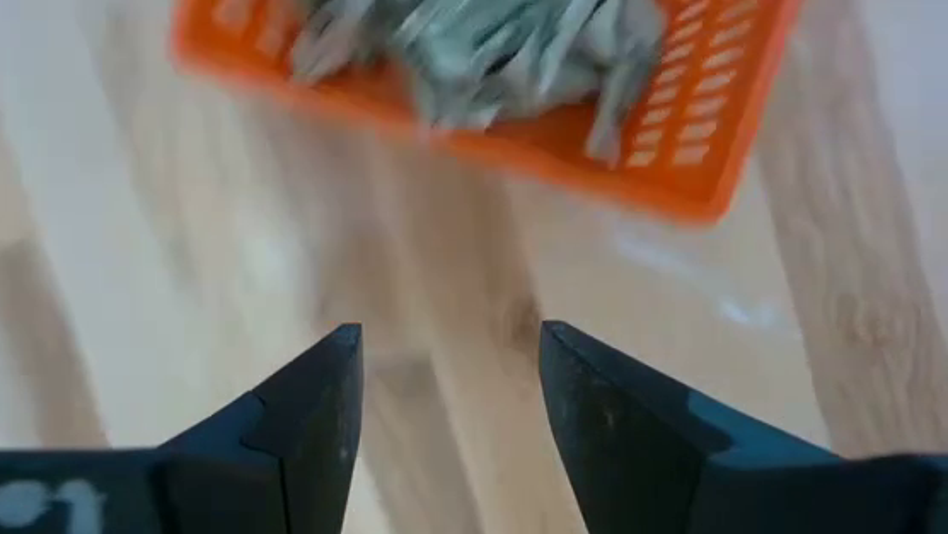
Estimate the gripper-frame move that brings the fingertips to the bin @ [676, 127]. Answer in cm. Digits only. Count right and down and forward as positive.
+7.2, -3.4, +7.5
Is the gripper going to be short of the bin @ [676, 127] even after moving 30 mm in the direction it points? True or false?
true
